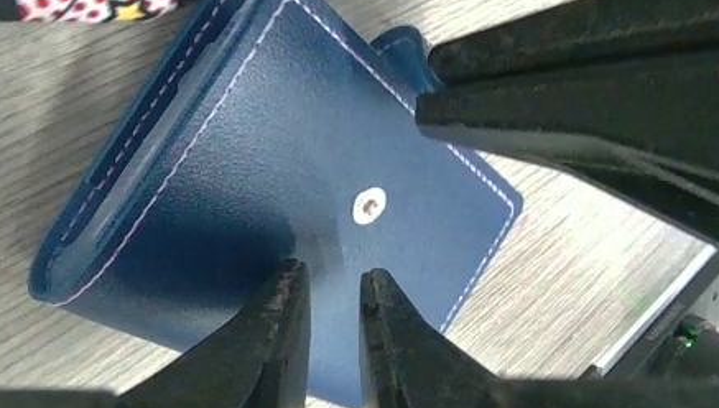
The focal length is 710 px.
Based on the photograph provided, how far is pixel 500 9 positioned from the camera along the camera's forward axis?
20.4 centimetres

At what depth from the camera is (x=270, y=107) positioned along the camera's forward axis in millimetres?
123

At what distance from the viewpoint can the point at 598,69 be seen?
10.2 cm

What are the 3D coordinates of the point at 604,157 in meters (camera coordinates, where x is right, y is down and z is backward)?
(0.037, -0.007, -0.110)

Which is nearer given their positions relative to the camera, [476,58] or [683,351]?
[476,58]

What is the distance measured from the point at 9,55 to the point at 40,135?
0.050 ft

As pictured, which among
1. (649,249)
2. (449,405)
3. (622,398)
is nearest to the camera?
(622,398)

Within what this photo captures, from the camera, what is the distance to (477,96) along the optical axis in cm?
11.8

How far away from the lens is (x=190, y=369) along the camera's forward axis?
0.088m

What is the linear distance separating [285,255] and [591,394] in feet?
0.351

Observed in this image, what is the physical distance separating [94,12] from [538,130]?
0.077m

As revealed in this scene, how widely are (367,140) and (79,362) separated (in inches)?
2.93

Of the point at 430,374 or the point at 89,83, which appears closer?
the point at 430,374

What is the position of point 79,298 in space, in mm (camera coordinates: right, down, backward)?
(-45, 15, -114)

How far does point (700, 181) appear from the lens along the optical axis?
0.098m

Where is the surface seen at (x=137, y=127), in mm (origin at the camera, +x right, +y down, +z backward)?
(-40, -14, -127)

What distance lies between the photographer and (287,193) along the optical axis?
0.133 meters

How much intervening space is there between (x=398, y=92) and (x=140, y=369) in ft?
0.270

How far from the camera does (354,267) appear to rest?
0.502ft

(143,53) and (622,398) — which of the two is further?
(143,53)

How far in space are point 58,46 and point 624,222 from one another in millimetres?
258

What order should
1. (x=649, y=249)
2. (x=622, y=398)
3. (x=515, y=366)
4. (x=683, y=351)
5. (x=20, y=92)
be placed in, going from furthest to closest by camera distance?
1. (x=683, y=351)
2. (x=649, y=249)
3. (x=515, y=366)
4. (x=20, y=92)
5. (x=622, y=398)

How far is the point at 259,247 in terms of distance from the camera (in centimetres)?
13.4
